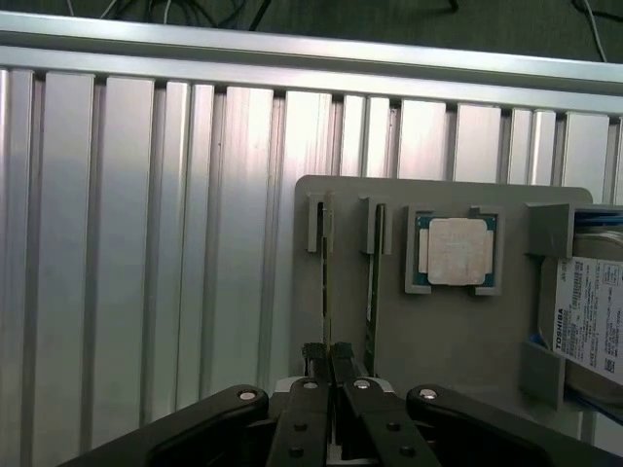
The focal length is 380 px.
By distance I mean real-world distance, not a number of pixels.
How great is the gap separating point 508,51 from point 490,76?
104.0 cm

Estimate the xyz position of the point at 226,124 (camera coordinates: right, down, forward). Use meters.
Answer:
(-0.057, -0.078, 0.259)

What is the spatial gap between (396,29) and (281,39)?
3.204ft

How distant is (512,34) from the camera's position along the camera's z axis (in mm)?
1100

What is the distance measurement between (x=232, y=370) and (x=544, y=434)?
215 millimetres

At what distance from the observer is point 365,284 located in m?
0.258

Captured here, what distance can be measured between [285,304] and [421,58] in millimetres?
193

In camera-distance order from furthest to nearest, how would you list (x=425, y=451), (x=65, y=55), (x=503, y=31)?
1. (x=503, y=31)
2. (x=65, y=55)
3. (x=425, y=451)

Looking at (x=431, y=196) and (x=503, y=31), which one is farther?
(x=503, y=31)

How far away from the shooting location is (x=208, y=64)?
0.257 meters

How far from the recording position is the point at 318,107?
262mm

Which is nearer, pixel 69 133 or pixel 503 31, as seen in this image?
pixel 69 133

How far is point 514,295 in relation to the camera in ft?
0.863

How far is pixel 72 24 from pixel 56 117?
6.2 cm

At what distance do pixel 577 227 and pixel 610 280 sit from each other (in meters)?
0.043

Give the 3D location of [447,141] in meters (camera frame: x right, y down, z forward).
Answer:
(0.096, -0.068, 0.267)

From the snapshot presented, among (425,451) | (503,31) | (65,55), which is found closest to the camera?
(425,451)

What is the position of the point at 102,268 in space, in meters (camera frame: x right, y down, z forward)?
(-0.141, 0.020, 0.258)

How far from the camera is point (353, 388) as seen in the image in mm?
108

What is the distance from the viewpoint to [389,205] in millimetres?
235

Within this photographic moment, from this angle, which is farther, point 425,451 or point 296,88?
point 296,88

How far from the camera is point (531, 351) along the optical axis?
0.253 metres

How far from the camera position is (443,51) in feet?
0.862
